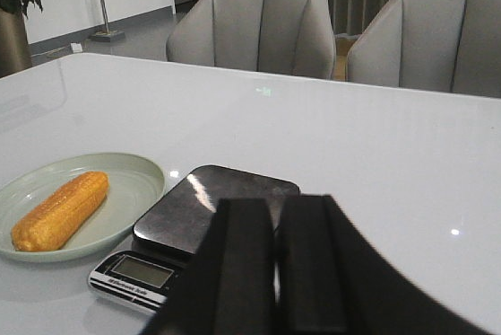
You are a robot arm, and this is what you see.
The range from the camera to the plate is 568mm.
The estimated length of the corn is 121mm.
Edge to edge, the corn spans 47mm.
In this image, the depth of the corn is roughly 430mm.
